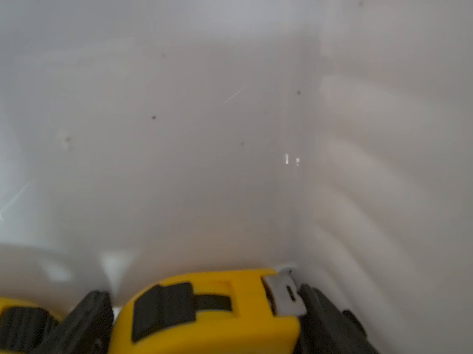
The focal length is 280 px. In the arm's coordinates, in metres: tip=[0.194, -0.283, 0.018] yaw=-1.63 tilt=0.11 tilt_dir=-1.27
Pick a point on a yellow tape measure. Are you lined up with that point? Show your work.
Yellow tape measure: at (208, 326)
Going straight down, the gripper lands at: (205, 304)
Offset right in the picture ≈ -0.001 m
Offset up in the picture ≈ 0.016 m (measured in the arm's xy plane; from this camera angle, the point appears below the landing spot)
Picture right, in the arm's axes = (cos(yaw), sin(yaw)) = (cos(-1.63), sin(-1.63)) = (-0.059, -0.998)
Picture up, in the arm's axes = (-sin(yaw), cos(yaw)) = (0.998, -0.059)
Move = offset right × picture right + offset up × picture up = -0.001 × (-0.059, -0.998) + 0.016 × (0.998, -0.059) = (0.016, 0.000) m
Target = tip + move = (0.194, -0.283) + (0.016, 0.000) = (0.210, -0.283) m
Distance to move = √(0.016² + 0.000²) = 0.016 m
Lined up (within 0.02 m)? 0.016 < 0.02, so yes
